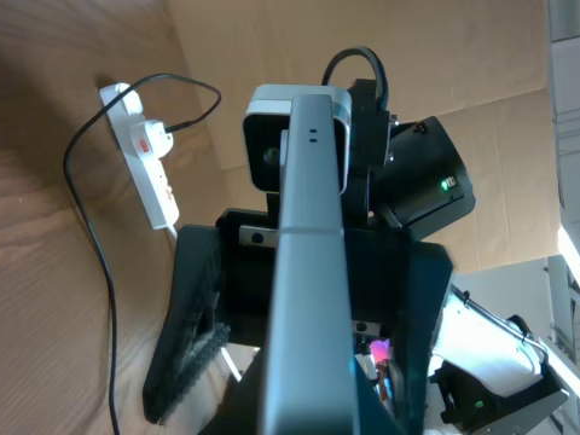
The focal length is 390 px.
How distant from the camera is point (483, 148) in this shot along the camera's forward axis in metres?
0.897

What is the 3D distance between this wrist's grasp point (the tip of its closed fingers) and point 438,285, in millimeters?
80

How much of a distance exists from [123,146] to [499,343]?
1.651 feet

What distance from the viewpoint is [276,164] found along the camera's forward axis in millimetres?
167

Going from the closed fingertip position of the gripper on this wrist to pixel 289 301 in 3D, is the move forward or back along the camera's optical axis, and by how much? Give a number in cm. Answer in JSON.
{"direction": "back", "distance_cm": 2.0}

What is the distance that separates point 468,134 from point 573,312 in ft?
10.878

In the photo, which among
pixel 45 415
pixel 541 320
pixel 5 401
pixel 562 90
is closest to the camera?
pixel 5 401

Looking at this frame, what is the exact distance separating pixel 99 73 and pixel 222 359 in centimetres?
50.6

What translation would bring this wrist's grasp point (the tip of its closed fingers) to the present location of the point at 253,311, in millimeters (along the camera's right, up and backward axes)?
(-21, -15, -109)

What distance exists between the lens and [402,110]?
2.921 feet

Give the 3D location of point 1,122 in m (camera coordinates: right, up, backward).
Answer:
(-0.258, 0.085, -0.357)

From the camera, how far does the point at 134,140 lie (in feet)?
1.742

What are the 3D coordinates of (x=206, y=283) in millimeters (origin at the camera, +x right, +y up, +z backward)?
(-35, -28, -167)

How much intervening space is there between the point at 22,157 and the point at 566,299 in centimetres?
411.9

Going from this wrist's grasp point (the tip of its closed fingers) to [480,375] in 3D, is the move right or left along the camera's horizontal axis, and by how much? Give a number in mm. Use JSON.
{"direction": "right", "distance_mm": 172}

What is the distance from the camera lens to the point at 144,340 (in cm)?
48.9

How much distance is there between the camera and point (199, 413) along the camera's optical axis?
1.888ft

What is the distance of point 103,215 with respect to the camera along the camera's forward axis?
1.543 feet

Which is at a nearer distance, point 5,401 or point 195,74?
point 5,401

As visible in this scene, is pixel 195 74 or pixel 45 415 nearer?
pixel 45 415

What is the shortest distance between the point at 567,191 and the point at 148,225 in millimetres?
3392

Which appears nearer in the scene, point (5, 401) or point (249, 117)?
point (249, 117)

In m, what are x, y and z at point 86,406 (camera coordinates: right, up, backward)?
(-0.191, -0.178, -0.372)

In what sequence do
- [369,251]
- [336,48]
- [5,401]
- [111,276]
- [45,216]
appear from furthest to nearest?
[336,48] > [111,276] > [45,216] > [5,401] > [369,251]

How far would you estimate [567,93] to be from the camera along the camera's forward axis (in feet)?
9.121

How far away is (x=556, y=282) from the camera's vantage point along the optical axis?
3463 mm

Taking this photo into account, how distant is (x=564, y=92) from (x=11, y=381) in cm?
348.7
